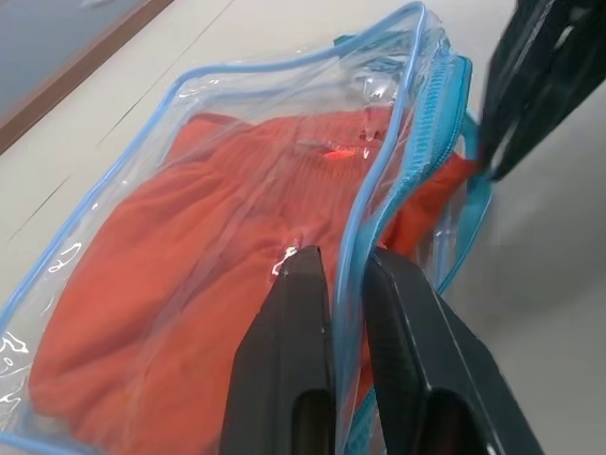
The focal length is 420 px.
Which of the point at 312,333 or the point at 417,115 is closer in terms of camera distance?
the point at 312,333

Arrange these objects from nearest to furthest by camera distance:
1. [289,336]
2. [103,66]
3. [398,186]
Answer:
1. [289,336]
2. [398,186]
3. [103,66]

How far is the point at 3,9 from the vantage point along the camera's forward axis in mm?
567

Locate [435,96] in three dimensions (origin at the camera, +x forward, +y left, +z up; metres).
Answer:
(0.114, -0.035, 0.035)

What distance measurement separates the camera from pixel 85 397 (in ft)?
0.448

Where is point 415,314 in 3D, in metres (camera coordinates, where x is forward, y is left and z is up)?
(0.069, -0.018, -0.014)

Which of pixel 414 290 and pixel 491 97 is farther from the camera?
pixel 491 97

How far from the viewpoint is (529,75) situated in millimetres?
121

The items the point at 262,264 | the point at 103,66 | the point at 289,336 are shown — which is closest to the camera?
the point at 289,336

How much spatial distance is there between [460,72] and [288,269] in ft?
0.275

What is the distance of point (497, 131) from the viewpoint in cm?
13.2

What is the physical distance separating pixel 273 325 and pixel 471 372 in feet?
0.099

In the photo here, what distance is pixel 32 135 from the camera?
357 millimetres

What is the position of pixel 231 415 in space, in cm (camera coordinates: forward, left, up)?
(5.8, 1.0, -2.6)

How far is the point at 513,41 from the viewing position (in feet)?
0.404

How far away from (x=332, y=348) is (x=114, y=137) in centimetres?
30.2

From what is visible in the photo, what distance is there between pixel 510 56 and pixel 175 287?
0.425ft

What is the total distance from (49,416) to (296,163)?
0.122m

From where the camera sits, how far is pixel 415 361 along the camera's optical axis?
0.204 ft

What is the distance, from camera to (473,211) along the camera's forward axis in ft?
0.539

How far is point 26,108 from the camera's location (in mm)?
366

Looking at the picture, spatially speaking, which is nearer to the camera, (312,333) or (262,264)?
(312,333)

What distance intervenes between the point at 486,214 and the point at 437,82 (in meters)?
0.073
